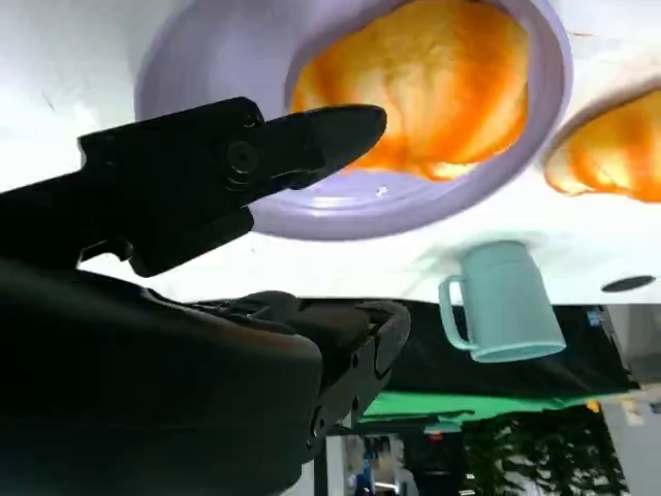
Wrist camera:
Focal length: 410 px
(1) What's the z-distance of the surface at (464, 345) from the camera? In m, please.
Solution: Depth: 0.349 meters.
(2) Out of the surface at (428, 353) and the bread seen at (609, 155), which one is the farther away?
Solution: The surface at (428, 353) is further.
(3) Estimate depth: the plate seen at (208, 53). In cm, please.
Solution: About 16.3 centimeters from the camera.
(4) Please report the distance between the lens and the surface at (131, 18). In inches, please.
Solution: Maybe 6.2 inches.
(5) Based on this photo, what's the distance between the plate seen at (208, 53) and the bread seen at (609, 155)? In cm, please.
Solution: Straight line: 20.6 centimeters.
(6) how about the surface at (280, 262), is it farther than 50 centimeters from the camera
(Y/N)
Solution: N.
